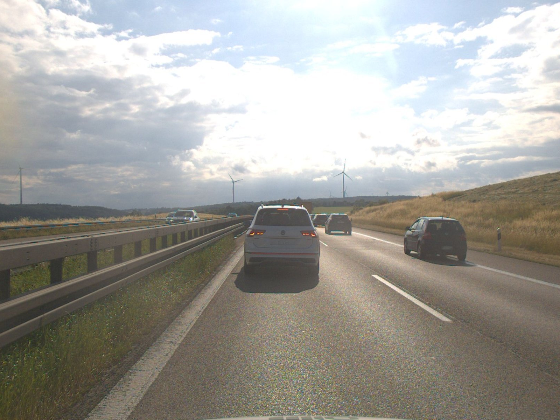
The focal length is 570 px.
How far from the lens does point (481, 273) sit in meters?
15.1

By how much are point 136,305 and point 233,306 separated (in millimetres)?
2079

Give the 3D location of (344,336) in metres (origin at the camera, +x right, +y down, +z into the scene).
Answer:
(0.79, 1.47, 6.93)

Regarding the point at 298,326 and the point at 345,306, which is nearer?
the point at 298,326

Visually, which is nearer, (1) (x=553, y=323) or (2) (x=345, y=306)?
(1) (x=553, y=323)

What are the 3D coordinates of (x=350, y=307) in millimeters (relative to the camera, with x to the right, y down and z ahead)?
(1127, 1487, 9017)

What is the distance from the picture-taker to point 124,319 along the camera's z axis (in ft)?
22.3

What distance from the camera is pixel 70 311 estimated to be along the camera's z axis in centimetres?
566

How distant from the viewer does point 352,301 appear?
9.66 meters

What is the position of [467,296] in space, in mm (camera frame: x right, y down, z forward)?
(3542, 1548, 10643)

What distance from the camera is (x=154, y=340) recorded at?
6.64 meters

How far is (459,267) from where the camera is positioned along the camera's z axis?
1657cm

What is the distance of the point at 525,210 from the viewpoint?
52.0 metres

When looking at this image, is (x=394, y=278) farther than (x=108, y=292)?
Yes

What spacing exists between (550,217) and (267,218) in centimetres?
3214

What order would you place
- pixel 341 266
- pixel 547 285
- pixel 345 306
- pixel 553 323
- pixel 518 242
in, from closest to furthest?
pixel 553 323 < pixel 345 306 < pixel 547 285 < pixel 341 266 < pixel 518 242

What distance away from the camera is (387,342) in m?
6.81

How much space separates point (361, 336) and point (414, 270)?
9.07 meters

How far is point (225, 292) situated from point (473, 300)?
178 inches

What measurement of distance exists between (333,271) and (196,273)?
4048 millimetres

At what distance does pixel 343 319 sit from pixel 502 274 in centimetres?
868

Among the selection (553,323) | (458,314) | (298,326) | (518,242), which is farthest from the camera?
(518,242)

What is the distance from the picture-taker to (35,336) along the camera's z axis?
5093 millimetres
